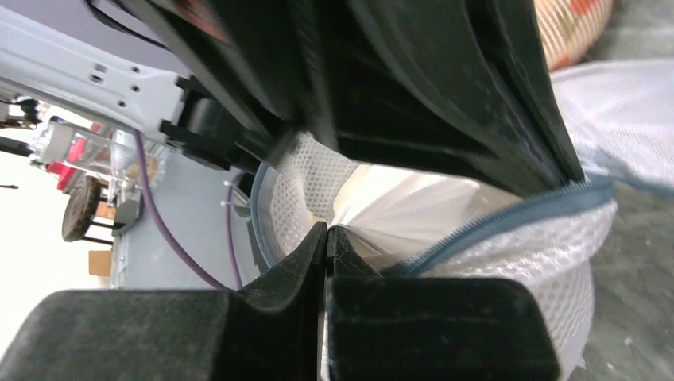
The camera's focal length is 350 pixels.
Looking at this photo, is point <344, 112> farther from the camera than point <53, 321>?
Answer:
yes
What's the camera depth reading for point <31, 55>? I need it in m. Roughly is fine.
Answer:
0.28 m
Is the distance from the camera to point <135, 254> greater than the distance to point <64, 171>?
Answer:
no
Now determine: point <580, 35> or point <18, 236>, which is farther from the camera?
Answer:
point <18, 236>
